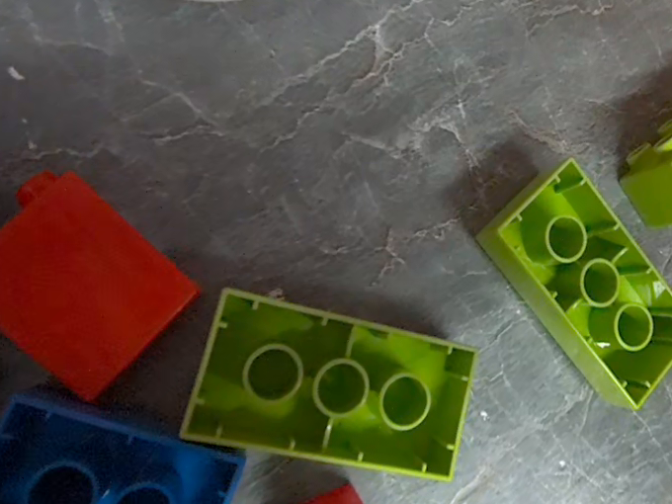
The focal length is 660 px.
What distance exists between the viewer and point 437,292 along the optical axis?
197 mm

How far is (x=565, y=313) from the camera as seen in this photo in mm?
177

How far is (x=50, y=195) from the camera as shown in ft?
0.567

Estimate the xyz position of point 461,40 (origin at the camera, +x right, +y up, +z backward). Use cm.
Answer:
(3.9, 6.2, -20.3)

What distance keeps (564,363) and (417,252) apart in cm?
5.7

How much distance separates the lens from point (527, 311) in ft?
0.656

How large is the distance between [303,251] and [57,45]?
7.6 centimetres

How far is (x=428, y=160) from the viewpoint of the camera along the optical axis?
19.9 centimetres

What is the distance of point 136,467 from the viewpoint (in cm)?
17.0

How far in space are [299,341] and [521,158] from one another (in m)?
0.084

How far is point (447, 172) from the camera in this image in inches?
7.85

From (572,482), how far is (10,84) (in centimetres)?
18.1

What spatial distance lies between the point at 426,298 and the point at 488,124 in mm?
54

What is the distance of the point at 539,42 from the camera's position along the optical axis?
0.675 ft

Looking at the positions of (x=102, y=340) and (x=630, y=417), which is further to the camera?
(x=630, y=417)

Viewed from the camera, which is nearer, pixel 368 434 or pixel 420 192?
pixel 368 434

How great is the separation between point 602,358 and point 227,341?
0.342ft

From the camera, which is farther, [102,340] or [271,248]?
[271,248]

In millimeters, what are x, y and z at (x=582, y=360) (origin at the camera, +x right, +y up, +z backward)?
(71, -30, -186)

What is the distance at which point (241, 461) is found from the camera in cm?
16.5

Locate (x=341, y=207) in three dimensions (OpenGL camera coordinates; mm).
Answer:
(3, 12, -195)
